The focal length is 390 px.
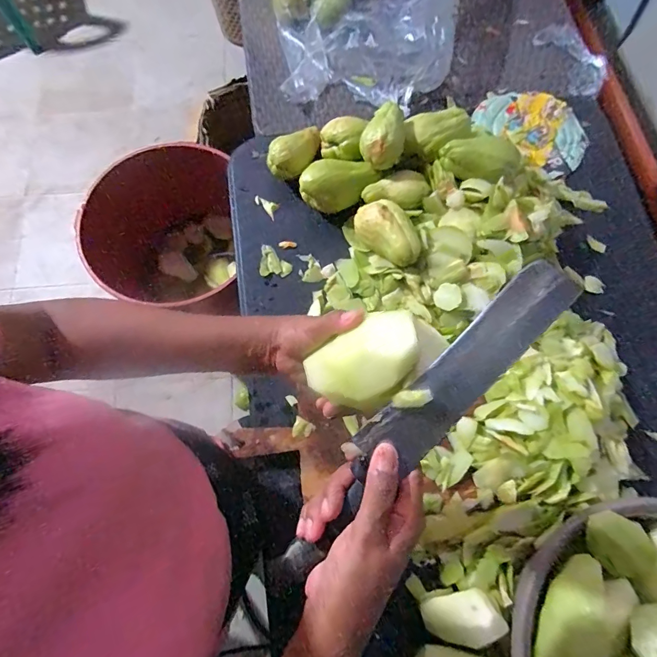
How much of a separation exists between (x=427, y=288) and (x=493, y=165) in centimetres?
23.1

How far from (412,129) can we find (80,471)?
66.9cm

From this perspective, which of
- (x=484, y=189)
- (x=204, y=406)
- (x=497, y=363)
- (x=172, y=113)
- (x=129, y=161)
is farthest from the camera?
(x=172, y=113)

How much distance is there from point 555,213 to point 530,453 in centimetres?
38.8

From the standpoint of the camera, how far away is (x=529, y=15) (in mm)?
910

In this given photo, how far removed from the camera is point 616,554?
0.43 m

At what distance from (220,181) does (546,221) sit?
882mm

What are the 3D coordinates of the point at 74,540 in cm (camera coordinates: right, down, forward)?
(-13.2, 11.1, 20.5)

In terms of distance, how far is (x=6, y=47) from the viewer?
1.88m

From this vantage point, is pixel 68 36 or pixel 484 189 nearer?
pixel 484 189

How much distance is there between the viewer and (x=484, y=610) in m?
0.50

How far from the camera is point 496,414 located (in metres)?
0.59

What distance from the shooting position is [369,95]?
2.746 feet

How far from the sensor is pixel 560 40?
2.909 feet

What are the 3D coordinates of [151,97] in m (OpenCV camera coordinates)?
(-0.764, -0.994, 1.695)

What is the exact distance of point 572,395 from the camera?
1.905 feet

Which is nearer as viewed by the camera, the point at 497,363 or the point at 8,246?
the point at 497,363

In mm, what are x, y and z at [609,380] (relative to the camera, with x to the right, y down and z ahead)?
(443, 82, 619)

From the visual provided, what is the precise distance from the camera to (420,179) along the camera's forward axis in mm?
665

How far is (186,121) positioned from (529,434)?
185.9 cm

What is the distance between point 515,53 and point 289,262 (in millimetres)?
725

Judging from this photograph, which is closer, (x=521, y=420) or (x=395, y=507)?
(x=395, y=507)

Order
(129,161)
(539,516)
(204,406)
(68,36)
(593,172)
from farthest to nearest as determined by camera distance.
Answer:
1. (68,36)
2. (204,406)
3. (129,161)
4. (593,172)
5. (539,516)
